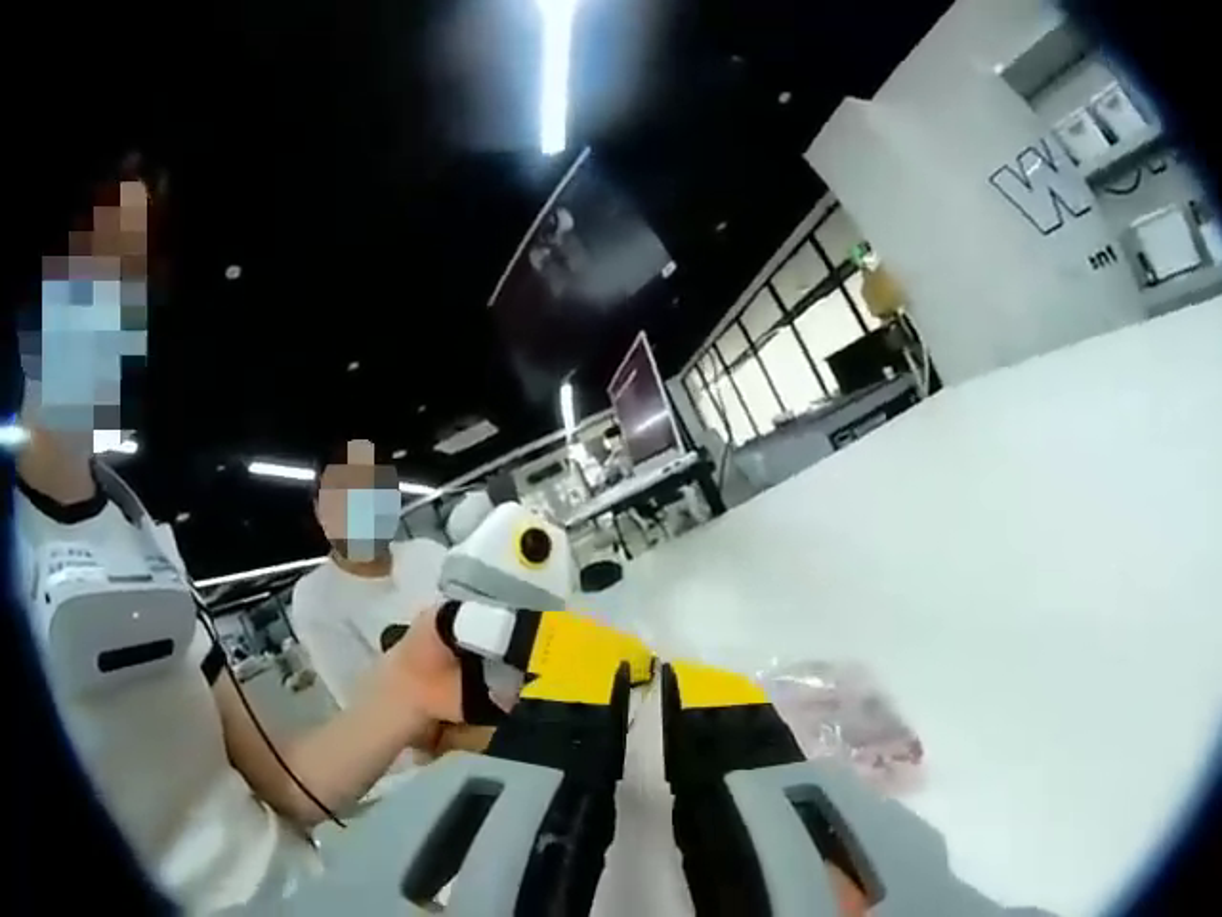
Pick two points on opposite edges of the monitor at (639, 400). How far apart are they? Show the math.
Physical span ≈ 22.5 cm
Endpoints: (625, 358), (658, 456)
Span in pixels = √((658 − 625)² + (456 − 358)²) = 103 px
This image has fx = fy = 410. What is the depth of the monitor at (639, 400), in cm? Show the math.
Depth = focal length × physical span ÷ span in pixels = 410 × 22.5 ÷ 103 = 89.6 cm
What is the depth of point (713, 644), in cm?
28.4
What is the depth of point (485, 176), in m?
1.800
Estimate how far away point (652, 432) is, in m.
0.823
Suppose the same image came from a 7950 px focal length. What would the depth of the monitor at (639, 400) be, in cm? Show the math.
Depth = focal length × physical span ÷ span in pixels = 7950 × 22.5 ÷ 103 = 1736.7 cm
